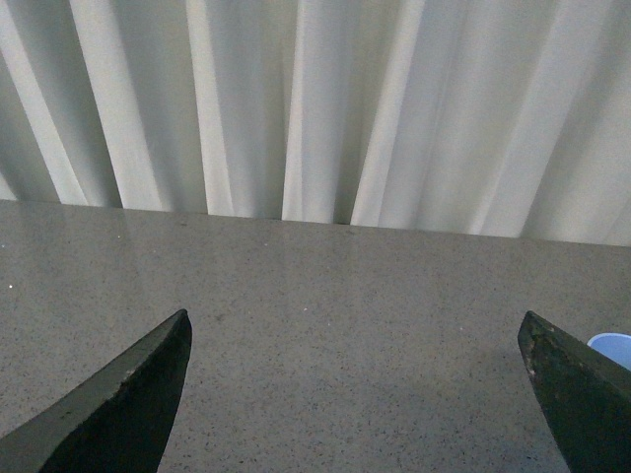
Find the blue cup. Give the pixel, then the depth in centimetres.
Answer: <613, 347>, 33 centimeters
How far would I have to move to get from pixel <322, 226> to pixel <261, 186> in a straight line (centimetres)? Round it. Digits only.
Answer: 12
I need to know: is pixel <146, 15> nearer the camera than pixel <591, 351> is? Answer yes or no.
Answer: no
